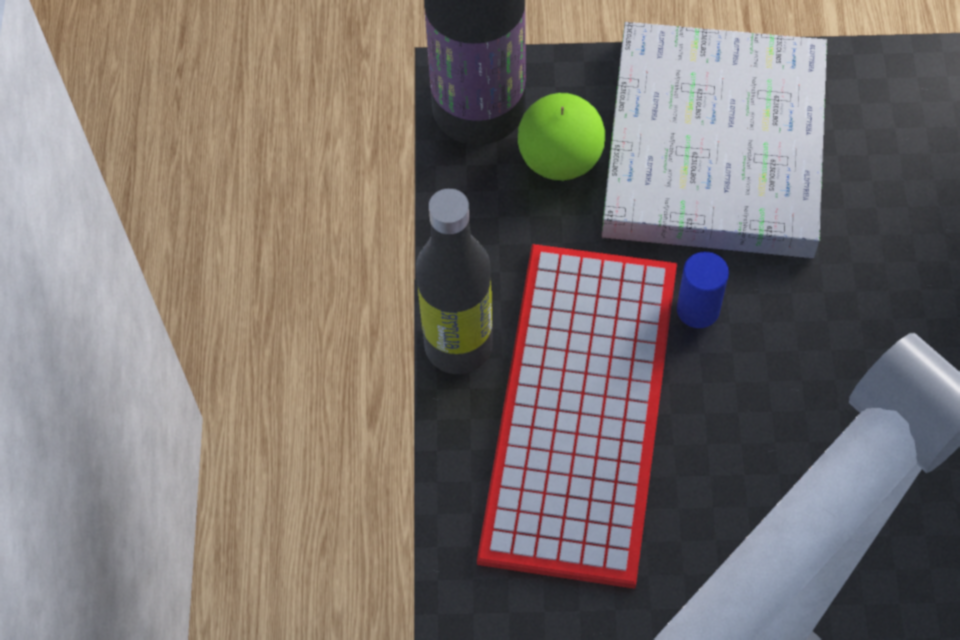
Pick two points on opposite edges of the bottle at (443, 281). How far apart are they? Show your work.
Physical size ≈ 5.8 cm
Endpoints: (417, 282), (490, 280)
Apparent size = √((490 - 417)² + (282 - 280)²) = 73 px
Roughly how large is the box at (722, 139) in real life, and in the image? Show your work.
Physical size ≈ 19.0 cm
Endpoints: (613, 129), (822, 149)
Apparent size = √((822 - 613)² + (149 - 129)²) = 210 px
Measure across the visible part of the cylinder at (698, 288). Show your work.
Physical size ≈ 3.6 cm
Endpoints: (681, 285), (723, 294)
Apparent size = √((723 - 681)² + (294 - 285)²) = 43 px
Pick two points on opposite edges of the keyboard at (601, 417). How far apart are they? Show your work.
Physical size ≈ 12.9 cm
Endpoints: (504, 405), (655, 425)
Apparent size = √((655 - 504)² + (425 - 405)²) = 152 px
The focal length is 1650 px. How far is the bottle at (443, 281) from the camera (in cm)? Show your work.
Distance = focal length × physical size / apparent size = 1650 × 5.8 / 73 = 131.1 cm
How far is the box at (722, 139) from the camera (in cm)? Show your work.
Distance = focal length × physical size / apparent size = 1650 × 19.0 / 210 = 149.3 cm
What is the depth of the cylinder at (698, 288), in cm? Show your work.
Distance = focal length × physical size / apparent size = 1650 × 3.6 / 43 = 138.1 cm
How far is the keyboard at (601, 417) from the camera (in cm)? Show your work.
Distance = focal length × physical size / apparent size = 1650 × 12.9 / 152 = 140.0 cm
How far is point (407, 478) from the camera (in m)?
2.341
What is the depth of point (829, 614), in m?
1.329
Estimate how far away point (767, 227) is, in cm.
145.9
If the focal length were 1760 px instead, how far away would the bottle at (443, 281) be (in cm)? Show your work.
Distance = focal length × physical size / apparent size = 1760 × 5.8 / 73 = 139.8 cm
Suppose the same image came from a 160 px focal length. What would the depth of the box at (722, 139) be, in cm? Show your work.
Distance = focal length × physical size / apparent size = 160 × 19.0 / 210 = 14.5 cm
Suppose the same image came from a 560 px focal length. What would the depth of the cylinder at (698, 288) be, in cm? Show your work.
Distance = focal length × physical size / apparent size = 560 × 3.6 / 43 = 46.9 cm
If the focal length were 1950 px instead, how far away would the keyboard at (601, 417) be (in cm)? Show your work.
Distance = focal length × physical size / apparent size = 1950 × 12.9 / 152 = 165.5 cm
